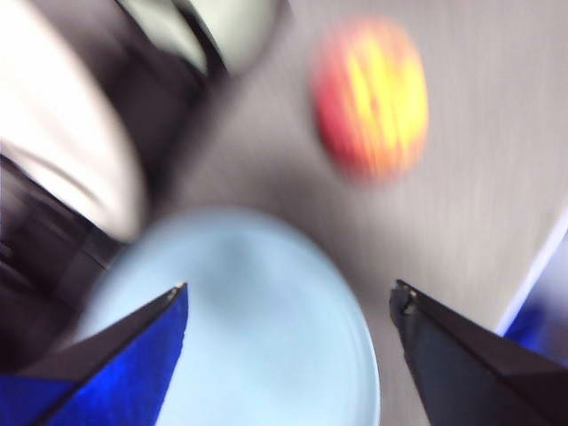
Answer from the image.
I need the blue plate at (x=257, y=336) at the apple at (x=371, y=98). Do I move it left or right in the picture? right
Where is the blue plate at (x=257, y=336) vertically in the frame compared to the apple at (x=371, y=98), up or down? down
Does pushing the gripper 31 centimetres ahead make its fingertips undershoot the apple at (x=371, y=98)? No.
